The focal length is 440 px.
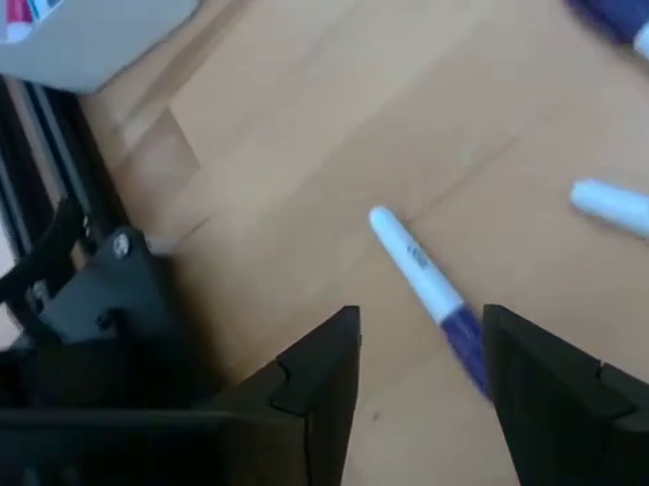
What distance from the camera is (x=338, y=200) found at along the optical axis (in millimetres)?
201

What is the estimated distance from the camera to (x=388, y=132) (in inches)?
7.46

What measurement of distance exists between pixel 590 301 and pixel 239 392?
12.7 centimetres

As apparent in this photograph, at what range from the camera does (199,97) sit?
25.9 cm

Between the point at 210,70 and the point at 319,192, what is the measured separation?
10.9 centimetres

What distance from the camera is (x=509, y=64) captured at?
163 mm

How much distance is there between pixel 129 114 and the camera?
0.965ft

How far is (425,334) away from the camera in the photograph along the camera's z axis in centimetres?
17.2

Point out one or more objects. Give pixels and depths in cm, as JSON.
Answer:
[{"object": "white marker", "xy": [414, 270], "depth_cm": 16.7}]

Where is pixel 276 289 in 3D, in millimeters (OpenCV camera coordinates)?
(-23, 23, 216)

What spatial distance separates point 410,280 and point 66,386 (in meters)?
0.14

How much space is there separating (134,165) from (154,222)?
43 millimetres

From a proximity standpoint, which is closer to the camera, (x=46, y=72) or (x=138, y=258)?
(x=138, y=258)

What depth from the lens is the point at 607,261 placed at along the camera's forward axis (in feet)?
0.45

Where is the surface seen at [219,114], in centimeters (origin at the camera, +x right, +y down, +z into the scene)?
(-5.7, -7.1, 24.9)

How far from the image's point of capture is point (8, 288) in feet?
0.66

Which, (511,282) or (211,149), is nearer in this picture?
(511,282)

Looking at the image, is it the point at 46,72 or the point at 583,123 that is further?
the point at 46,72
